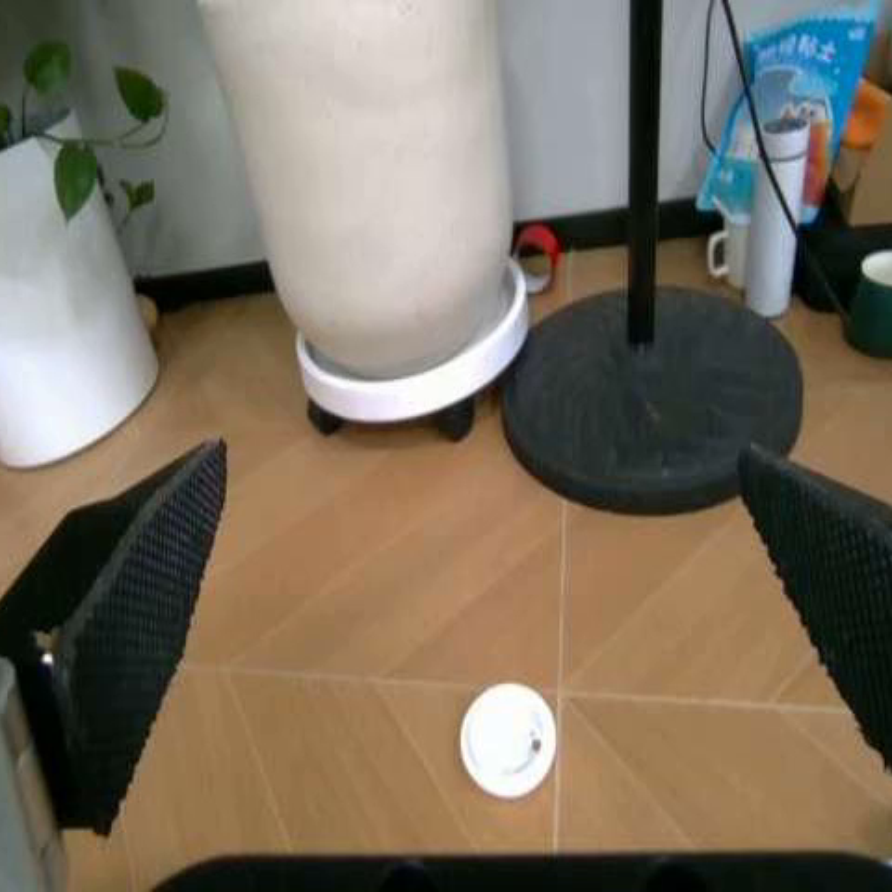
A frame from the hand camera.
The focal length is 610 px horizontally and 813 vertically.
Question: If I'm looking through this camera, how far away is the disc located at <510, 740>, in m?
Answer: 0.608 meters

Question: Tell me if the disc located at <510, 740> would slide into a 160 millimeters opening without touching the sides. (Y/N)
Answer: Y

